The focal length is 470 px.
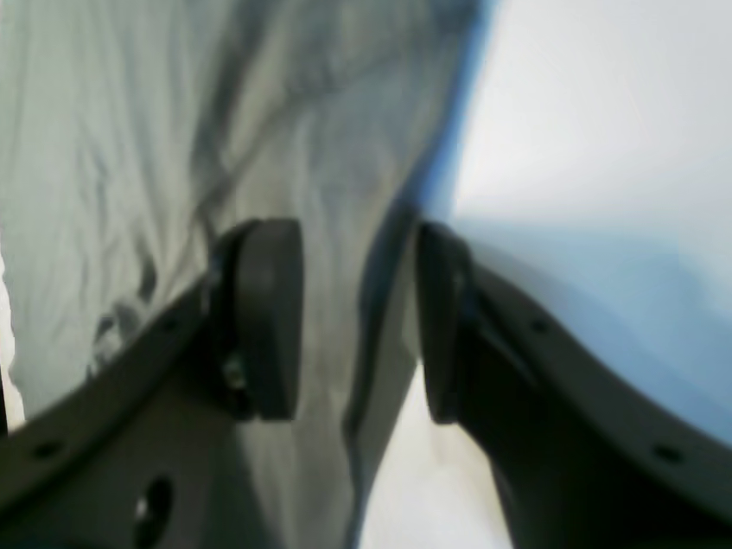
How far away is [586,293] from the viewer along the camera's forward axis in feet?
0.351

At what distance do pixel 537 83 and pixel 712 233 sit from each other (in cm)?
4.8

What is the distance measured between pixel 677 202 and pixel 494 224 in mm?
38

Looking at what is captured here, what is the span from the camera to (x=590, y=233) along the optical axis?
10.5 cm

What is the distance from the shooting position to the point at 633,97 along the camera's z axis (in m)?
0.098

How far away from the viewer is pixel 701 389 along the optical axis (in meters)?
0.095

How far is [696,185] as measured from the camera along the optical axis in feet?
0.307

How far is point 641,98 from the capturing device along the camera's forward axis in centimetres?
9.7

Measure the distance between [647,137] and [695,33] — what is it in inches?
0.76

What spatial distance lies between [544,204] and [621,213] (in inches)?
0.63

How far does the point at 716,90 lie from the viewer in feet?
0.297

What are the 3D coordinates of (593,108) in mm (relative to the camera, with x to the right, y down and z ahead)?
(48, -35, 102)

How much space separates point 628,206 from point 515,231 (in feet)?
0.080

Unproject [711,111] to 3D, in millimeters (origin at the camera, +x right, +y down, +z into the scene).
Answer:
(64, -30, 91)

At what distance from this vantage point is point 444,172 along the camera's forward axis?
119 mm

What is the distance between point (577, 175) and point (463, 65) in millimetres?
41

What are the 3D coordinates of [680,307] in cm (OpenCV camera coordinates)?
(6.3, 0.7, 9.7)

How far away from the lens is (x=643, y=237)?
0.099m
